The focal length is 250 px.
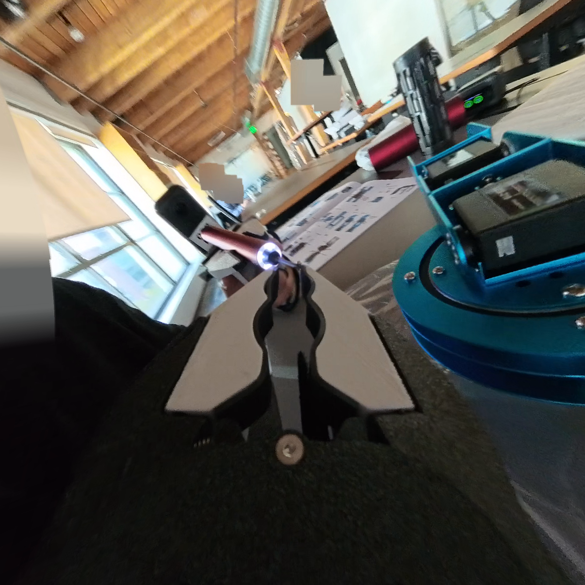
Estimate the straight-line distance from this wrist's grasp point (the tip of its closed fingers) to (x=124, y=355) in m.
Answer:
0.31

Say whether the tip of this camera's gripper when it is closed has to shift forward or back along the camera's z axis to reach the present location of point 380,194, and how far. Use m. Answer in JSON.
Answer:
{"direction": "forward", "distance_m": 0.343}

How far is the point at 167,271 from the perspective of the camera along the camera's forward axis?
3.97 m

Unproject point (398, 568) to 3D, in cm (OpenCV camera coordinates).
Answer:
(1.6, 4.2, 3.8)

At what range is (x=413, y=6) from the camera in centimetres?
396.1

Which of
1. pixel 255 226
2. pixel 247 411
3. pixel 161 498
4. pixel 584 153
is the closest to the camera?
pixel 161 498

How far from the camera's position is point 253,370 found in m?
0.07

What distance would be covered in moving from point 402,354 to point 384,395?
1.8cm

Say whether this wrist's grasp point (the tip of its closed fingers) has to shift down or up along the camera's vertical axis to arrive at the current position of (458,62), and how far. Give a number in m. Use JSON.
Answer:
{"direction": "up", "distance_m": 1.376}

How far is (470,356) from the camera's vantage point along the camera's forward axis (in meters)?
0.10

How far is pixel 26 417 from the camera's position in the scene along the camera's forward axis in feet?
0.71

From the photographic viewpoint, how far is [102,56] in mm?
3327

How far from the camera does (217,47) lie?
4.78 m

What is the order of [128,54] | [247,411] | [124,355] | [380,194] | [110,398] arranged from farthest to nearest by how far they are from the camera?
[128,54] > [380,194] > [124,355] > [110,398] > [247,411]

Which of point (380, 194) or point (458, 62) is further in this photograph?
point (458, 62)

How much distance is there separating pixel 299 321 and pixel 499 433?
0.711 feet

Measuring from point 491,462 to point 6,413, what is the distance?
32.9 centimetres

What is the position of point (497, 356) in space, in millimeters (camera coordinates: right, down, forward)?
(75, 23, 90)

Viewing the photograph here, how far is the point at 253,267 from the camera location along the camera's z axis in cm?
25.5

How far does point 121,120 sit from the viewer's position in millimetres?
4675

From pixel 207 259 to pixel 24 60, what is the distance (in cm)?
493.5

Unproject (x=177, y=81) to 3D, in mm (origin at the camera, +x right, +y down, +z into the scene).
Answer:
(-2284, -4173, 4861)

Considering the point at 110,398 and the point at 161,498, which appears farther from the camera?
the point at 110,398

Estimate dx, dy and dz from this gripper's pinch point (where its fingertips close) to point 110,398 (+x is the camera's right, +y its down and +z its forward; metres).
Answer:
(-0.210, 0.138, 0.133)

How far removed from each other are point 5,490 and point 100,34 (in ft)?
17.16

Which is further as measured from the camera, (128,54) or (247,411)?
(128,54)

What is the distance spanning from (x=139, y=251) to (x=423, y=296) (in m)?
4.20
